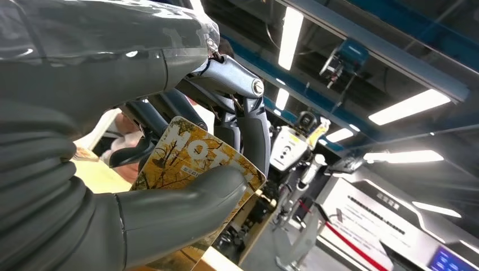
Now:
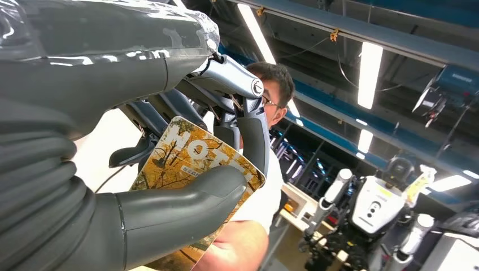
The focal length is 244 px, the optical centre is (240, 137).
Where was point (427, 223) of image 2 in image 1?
[321, 161]
